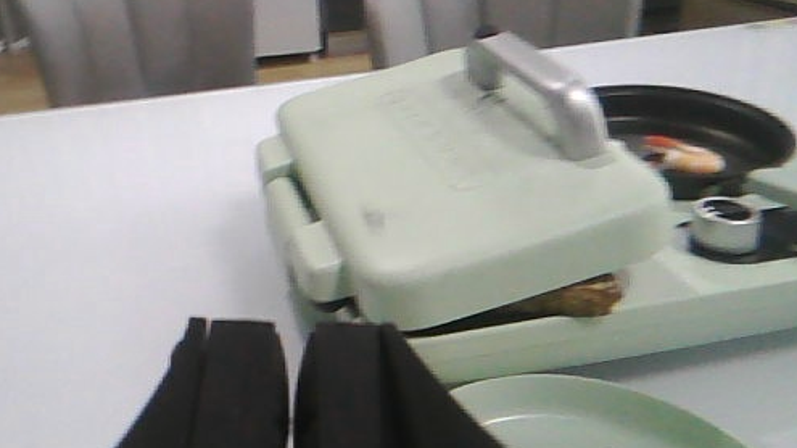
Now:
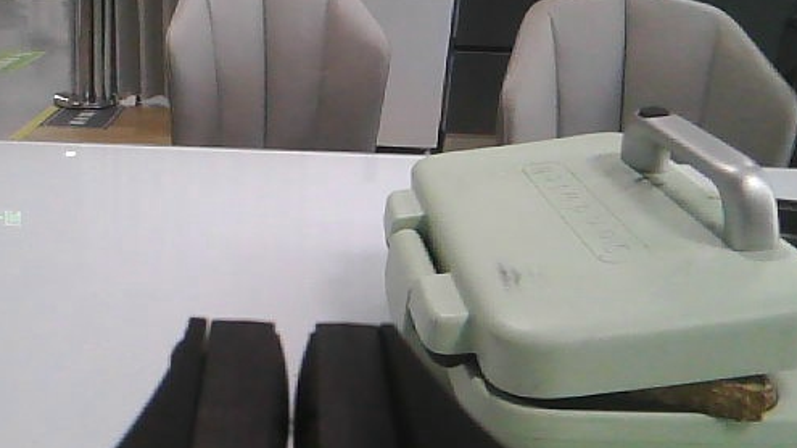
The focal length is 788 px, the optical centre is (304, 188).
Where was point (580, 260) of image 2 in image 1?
[437, 192]
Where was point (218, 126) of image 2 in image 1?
[89, 69]
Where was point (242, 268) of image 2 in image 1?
[128, 237]
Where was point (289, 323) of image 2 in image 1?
[181, 287]
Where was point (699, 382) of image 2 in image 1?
[553, 290]
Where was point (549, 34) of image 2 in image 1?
out of view
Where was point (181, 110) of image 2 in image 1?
[47, 58]
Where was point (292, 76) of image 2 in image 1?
[155, 7]
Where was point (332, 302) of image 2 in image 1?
[221, 256]
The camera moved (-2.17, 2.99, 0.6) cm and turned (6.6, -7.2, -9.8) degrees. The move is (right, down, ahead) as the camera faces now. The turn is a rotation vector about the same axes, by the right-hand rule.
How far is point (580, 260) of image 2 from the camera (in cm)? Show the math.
In image 1: (437, 192)
Lens distortion: small
With the camera's turn undone = (437, 192) rotated by (-6.6, 7.2, 9.8) degrees = (532, 317)
Shift in y = 317 − 260 = 57 px
Pixels from centre = 317 − 188 = 129 px
Depth = (focal length × move down − pixels from centre × move ahead) / shift = (788 × 2.99 − 129 × 0.6) / 57 = (2356.12 − 77.4) / 57 = 2278.72 / 57 = 40.0 cm
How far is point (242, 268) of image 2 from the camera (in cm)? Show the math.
In image 1: (128, 237)
Lens distortion: small
With the camera's turn undone = (128, 237) rotated by (-6.6, 7.2, 9.8) degrees = (214, 305)
Shift in y = 305 − 268 = 37 px
Pixels from centre = 305 − 188 = 117 px
Depth = (focal length × move down − pixels from centre × move ahead) / shift = (788 × 2.99 − 117 × 0.6) / 37 = (2356.12 − 70.2) / 37 = 2285.92 / 37 = 61.8 cm
